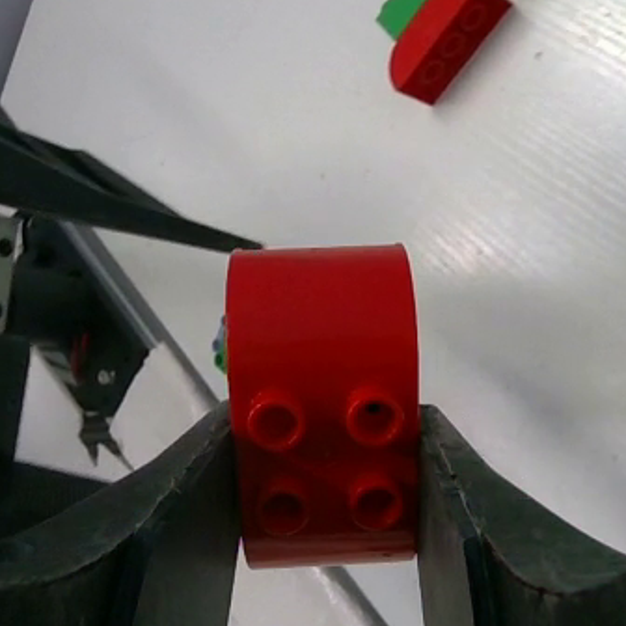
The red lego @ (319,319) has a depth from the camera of 0.126 metres.
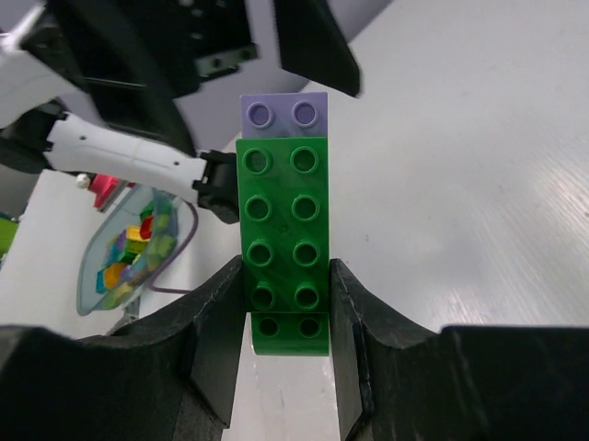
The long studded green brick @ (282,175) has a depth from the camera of 0.122 metres.
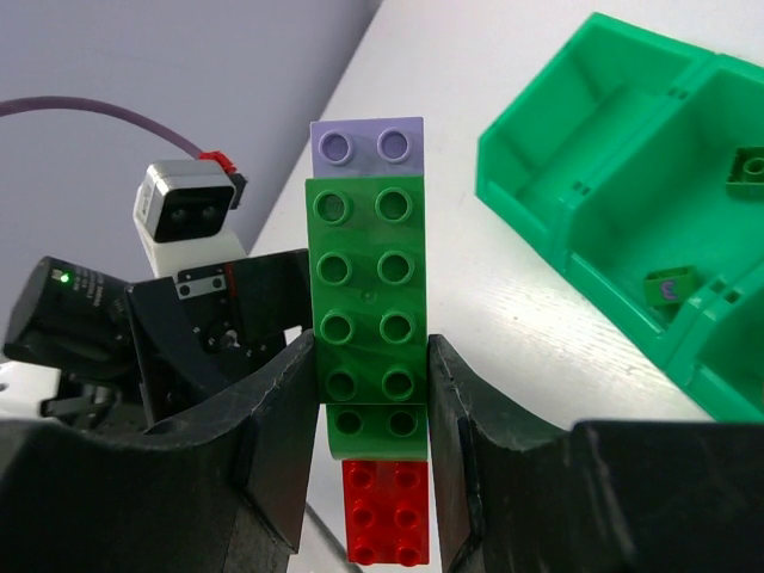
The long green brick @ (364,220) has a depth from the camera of 0.130 metres.
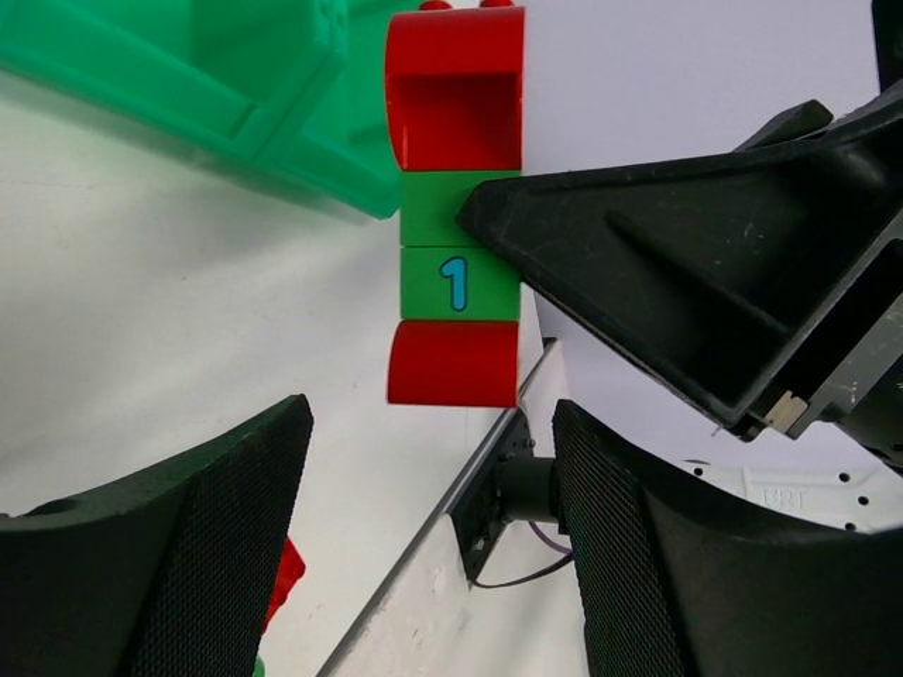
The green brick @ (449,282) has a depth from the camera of 0.133 metres.
